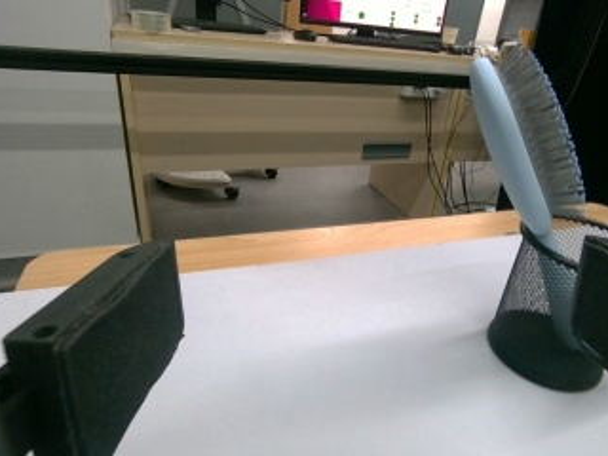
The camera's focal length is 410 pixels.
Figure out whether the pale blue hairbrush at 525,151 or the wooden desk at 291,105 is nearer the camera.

the pale blue hairbrush

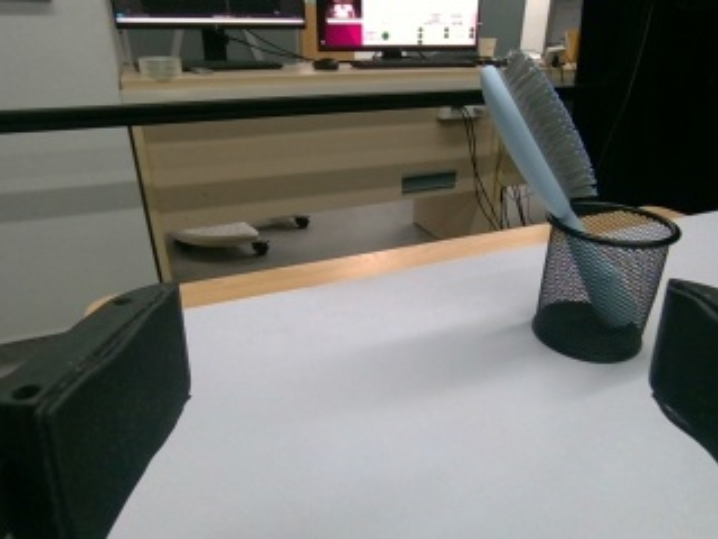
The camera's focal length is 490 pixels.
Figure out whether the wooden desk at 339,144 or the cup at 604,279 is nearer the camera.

the cup

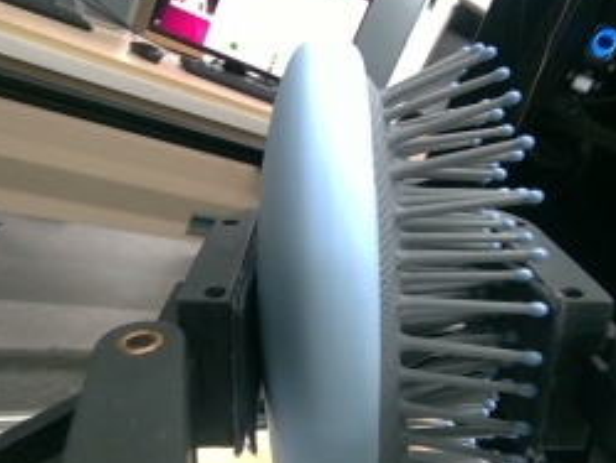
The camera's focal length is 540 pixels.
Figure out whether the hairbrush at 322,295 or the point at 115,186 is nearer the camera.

the hairbrush at 322,295

